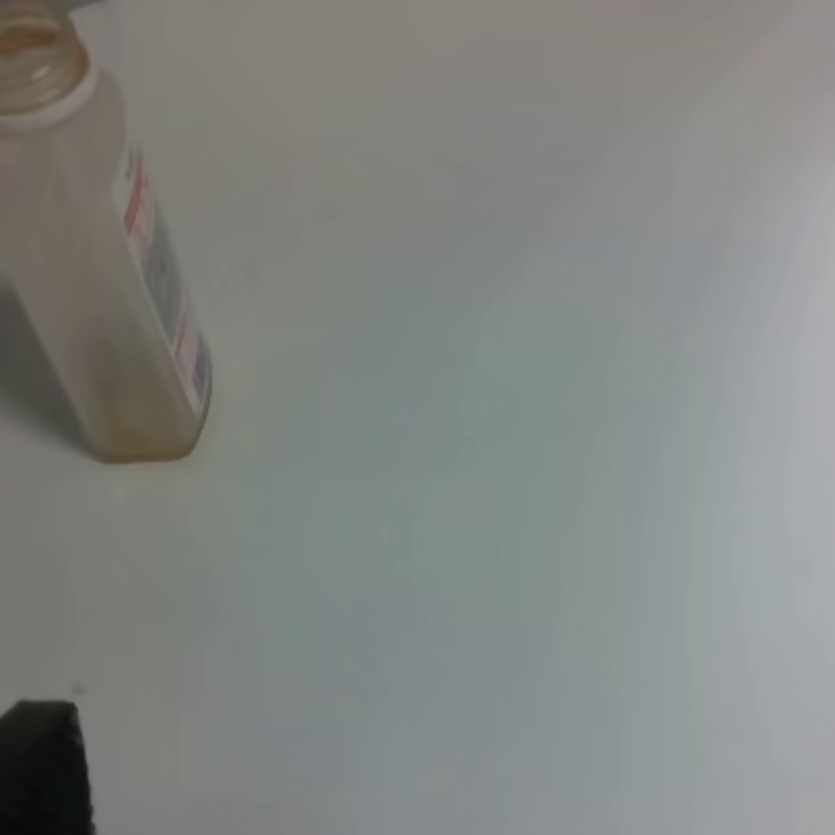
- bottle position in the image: <85, 250>
